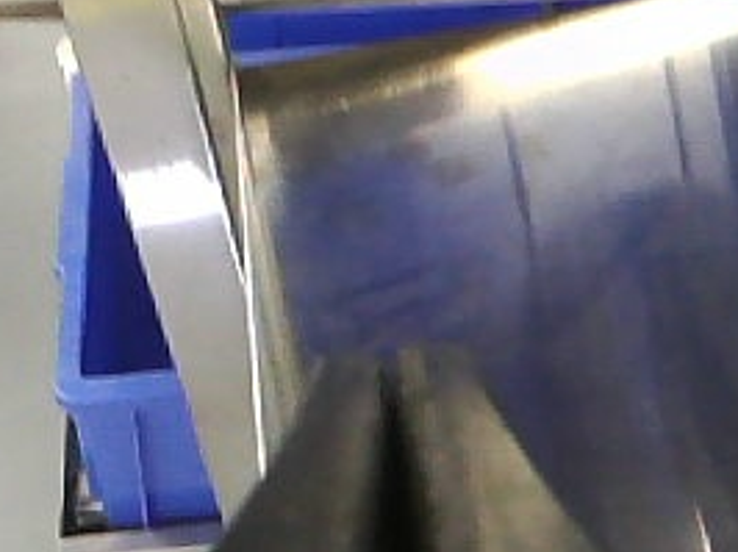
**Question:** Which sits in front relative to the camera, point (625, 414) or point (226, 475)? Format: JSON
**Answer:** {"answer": "point (625, 414)"}

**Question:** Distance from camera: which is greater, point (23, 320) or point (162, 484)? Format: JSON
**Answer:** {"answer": "point (23, 320)"}

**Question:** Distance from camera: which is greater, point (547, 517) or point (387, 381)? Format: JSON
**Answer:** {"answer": "point (387, 381)"}

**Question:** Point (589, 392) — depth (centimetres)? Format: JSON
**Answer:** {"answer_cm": 46.0}

